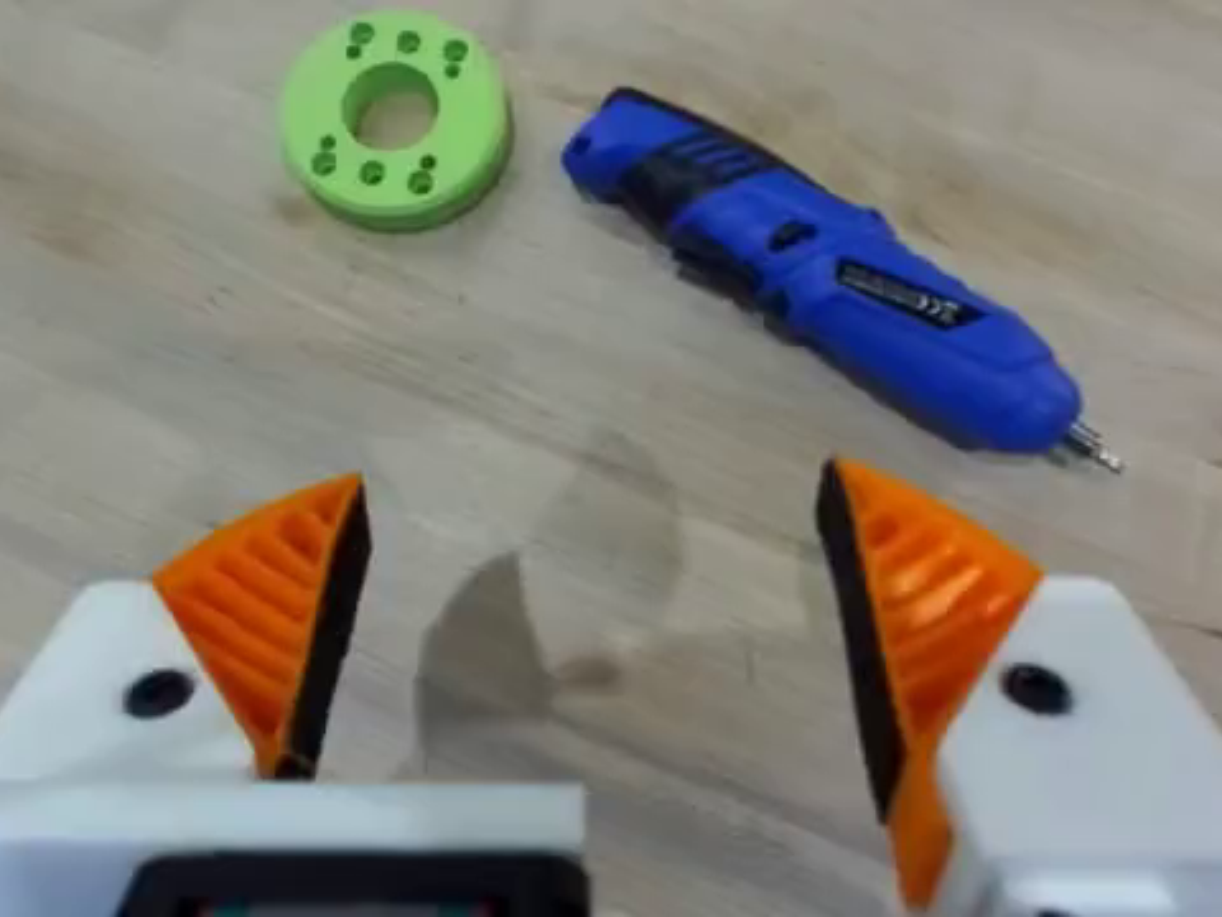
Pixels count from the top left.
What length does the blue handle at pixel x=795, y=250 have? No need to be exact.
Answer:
20 cm
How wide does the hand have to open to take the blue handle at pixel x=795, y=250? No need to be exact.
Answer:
5 cm
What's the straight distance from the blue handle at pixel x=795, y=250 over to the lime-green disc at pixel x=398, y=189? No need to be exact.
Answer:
15 cm
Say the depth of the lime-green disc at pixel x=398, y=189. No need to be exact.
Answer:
36 cm
